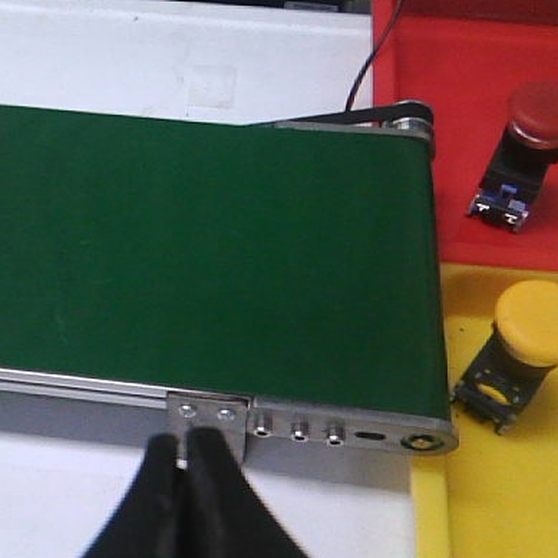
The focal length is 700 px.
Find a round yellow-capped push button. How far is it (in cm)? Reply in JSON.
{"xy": [545, 324], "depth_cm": 28.4}
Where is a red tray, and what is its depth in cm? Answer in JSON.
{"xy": [459, 60], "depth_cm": 48.3}
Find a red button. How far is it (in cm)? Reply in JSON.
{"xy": [548, 111], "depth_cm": 34.7}
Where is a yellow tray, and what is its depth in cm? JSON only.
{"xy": [530, 515], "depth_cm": 31.9}
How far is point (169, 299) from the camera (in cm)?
30.4
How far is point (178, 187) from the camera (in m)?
0.337
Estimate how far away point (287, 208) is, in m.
0.328
